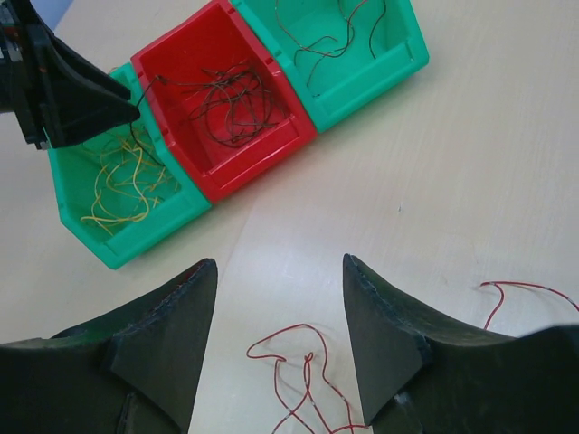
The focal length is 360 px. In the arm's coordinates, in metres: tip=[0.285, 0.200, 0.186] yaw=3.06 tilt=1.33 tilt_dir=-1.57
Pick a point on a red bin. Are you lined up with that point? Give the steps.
Red bin: pixel (213, 41)
Going straight down, the gripper lands at: (349, 324)
Error right in the picture ≈ -0.113 m
Error up in the picture ≈ 0.296 m
Picture right, in the arm's axes = (cos(yaw), sin(yaw)) = (cos(3.06), sin(3.06)) = (-0.997, 0.082)
Picture up, in the arm's axes = (-sin(yaw), cos(yaw)) = (-0.082, -0.997)
Move = error right · picture right + error up · picture up = -0.113 · (-0.997, 0.082) + 0.296 · (-0.082, -0.997) = (0.088, -0.304) m
New position = tip + move = (0.285, 0.200) + (0.088, -0.304) = (0.373, -0.104) m
Distance to move = √(0.088² + (-0.304)²) = 0.316 m
Lined up (within 0.02 m)? 0.316 ≥ 0.02, so no
